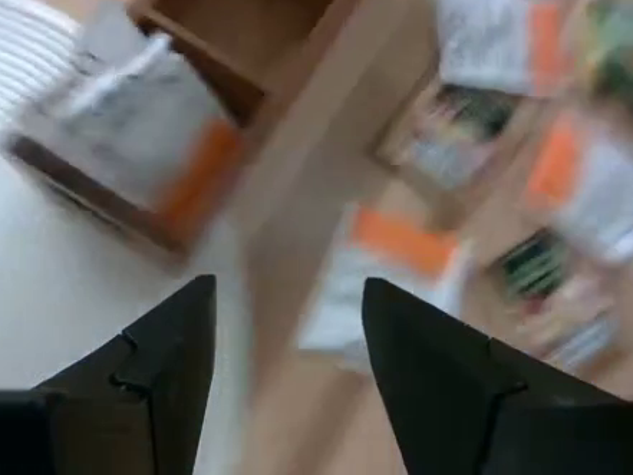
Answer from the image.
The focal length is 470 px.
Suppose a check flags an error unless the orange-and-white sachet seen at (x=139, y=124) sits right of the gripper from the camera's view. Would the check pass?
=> no
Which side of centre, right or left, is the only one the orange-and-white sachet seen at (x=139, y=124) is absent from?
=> right
